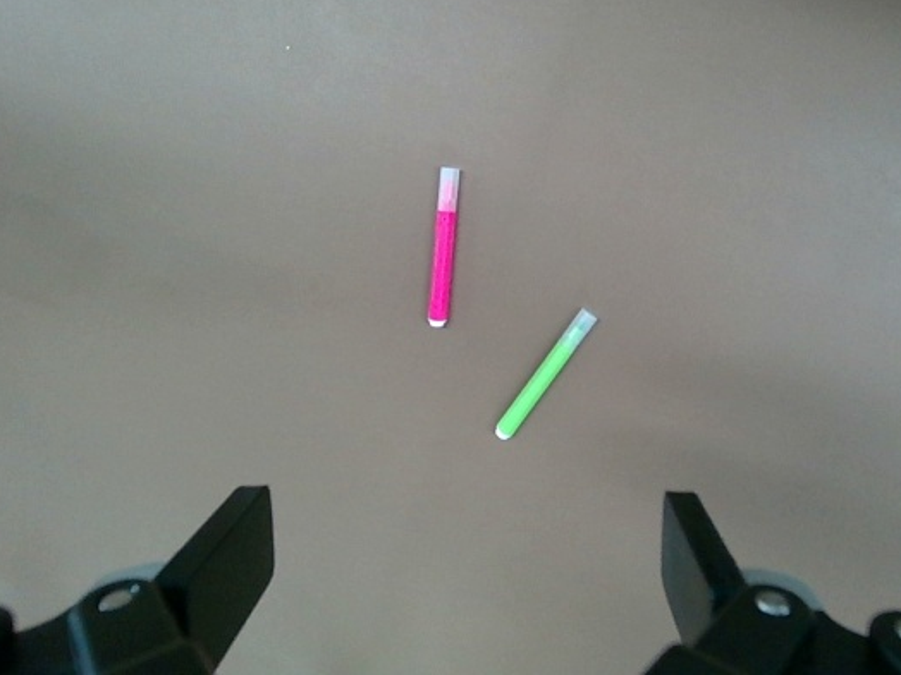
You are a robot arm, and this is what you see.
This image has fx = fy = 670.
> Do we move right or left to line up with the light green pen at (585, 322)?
Hmm, right.
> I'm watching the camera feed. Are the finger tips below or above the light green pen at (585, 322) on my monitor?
In the image, the finger tips are below the light green pen at (585, 322).
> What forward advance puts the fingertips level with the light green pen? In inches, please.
Roughly 15.1 inches ahead of the tips.
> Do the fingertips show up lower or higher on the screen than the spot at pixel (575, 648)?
The fingertips are higher in the picture.
